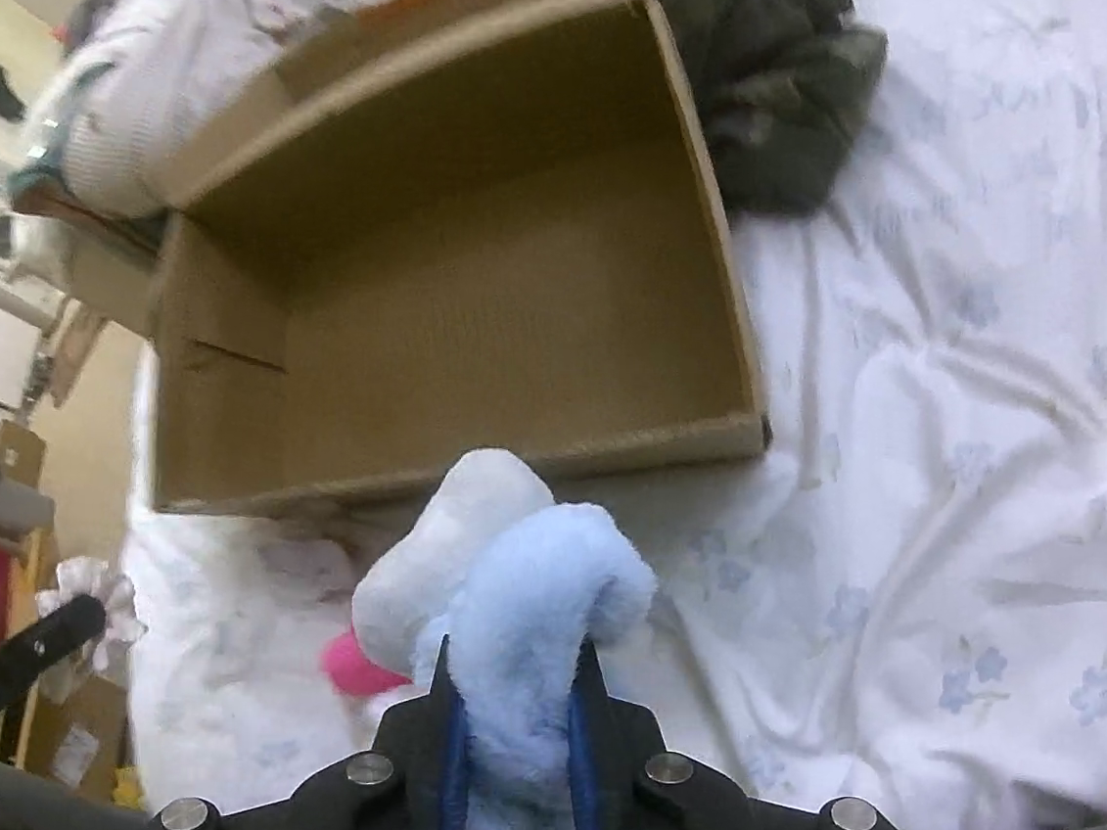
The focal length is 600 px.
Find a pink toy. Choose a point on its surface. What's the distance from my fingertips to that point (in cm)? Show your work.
Where the fingertips would meet: pixel (523, 669), depth ≈ 12.9 cm
Pink toy: pixel (346, 666), depth ≈ 26.0 cm
Forward = object depth − fingertip depth = 26.0 − 12.9 = 13.1 cm
Right of the fingertips ≈ -7.9 cm
Down from the fingertips ≈ 3.8 cm
Distance = √(forward² + right² + down²) = √(13.1² + (-7.9)² + 3.8²) = 15.8 cm
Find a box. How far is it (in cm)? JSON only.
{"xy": [450, 233], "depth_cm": 32.5}
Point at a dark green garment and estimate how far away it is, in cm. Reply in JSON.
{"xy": [776, 61], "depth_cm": 23.0}
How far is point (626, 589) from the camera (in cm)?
11.0
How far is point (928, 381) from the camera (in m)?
0.217
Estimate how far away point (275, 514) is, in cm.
31.0
